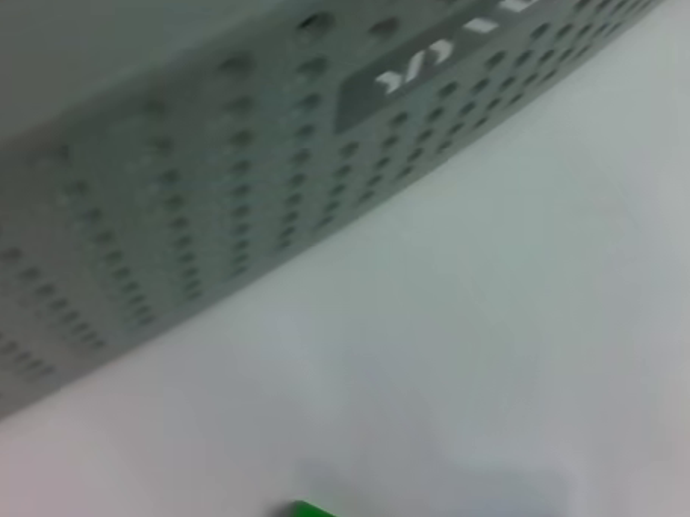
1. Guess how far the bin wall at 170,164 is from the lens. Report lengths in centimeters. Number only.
10.9
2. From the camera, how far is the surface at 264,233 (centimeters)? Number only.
16.6
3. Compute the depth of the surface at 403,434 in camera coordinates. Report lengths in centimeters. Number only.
21.7
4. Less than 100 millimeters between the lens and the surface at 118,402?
no
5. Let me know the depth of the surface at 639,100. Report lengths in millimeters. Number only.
245
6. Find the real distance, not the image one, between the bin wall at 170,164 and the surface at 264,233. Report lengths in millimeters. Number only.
57
